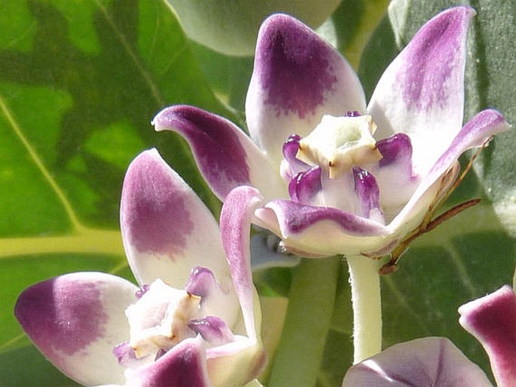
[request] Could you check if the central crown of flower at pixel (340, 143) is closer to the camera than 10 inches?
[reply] Yes
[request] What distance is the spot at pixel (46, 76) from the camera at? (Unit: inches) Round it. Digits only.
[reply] 6
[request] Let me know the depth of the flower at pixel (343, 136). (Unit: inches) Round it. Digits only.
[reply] 5
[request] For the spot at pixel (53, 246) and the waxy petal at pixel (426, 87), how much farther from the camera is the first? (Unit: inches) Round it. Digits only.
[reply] 1
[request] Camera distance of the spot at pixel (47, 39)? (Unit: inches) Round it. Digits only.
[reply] 6
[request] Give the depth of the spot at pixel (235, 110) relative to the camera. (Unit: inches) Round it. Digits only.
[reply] 6
